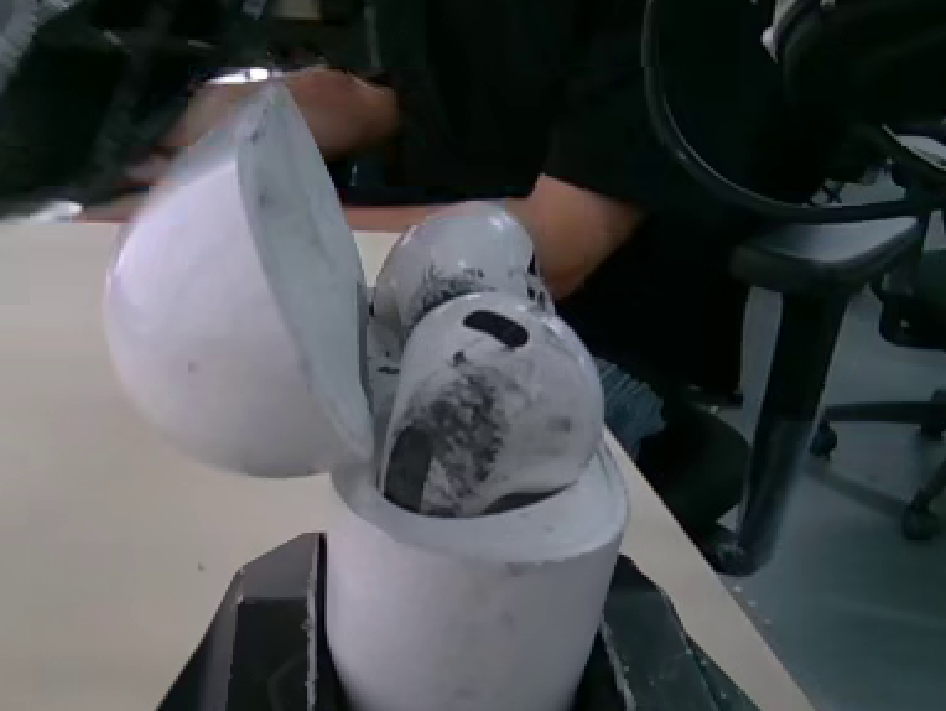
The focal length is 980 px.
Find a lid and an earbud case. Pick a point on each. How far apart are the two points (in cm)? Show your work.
Lid: pixel (226, 318), depth: about 5.7 cm
Earbud case: pixel (459, 655), depth: about 6.4 cm
Difference in the image plane: about 2.5 cm
Depth difference = 6.4 - 5.7 = 0.7 cm
Total distance = sqrt(difference in the image plane^2 + depth difference^2) = sqrt(2.5^2 + 0.7^2) = 2.6 cm
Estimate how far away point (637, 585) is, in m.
0.079
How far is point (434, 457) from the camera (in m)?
0.061
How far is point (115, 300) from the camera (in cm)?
6.1
